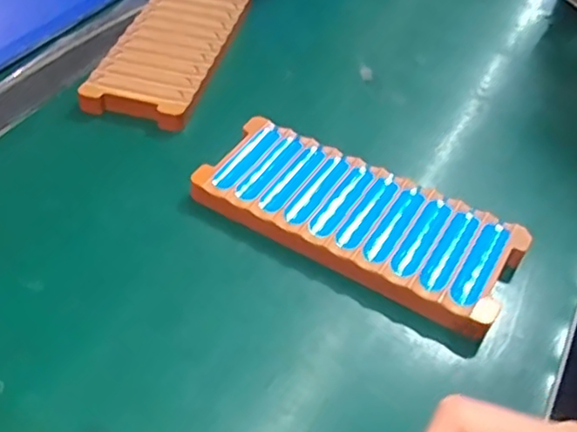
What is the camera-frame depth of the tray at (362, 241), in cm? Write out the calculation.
Opposite edges: (191, 174), (499, 315)
True size across the line of sight ≈ 18.9 cm
Size in pixels = √((499 - 191)² + (315 - 174)²) = 339 px
Focal length ≈ 620 px
Distance = focal length × true size / size in pixels = 620 × 18.9 / 339 = 34.6 cm
